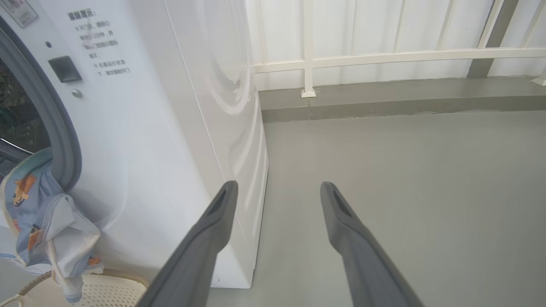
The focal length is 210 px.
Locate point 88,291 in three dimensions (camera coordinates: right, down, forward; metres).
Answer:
(-0.393, 0.254, 0.423)

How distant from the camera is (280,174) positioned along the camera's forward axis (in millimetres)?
763

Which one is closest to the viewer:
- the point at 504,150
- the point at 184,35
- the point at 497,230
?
the point at 184,35

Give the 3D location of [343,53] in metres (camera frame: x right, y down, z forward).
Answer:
(0.330, -0.561, 0.994)

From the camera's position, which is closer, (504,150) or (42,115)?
(42,115)

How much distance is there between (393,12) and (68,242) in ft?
4.149

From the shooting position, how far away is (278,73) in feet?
3.640

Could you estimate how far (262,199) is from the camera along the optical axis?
63.4 centimetres

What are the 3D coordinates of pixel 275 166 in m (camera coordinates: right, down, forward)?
(0.004, -0.017, 0.803)

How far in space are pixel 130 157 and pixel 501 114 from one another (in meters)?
1.324

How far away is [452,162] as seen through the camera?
69.2 centimetres

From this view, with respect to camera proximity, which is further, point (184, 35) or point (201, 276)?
point (184, 35)

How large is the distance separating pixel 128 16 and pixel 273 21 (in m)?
0.970

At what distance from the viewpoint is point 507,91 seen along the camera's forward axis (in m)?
0.884

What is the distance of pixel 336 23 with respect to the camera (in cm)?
91.7

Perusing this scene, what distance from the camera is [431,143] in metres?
0.783

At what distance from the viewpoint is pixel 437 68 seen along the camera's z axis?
1.043 metres

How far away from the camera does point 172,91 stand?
0.610 ft

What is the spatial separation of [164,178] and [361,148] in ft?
2.463

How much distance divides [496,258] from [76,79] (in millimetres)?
764

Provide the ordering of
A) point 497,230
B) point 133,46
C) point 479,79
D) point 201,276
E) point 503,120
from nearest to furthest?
point 201,276 → point 133,46 → point 497,230 → point 503,120 → point 479,79

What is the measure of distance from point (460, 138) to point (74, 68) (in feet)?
3.524

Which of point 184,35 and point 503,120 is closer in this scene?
point 184,35
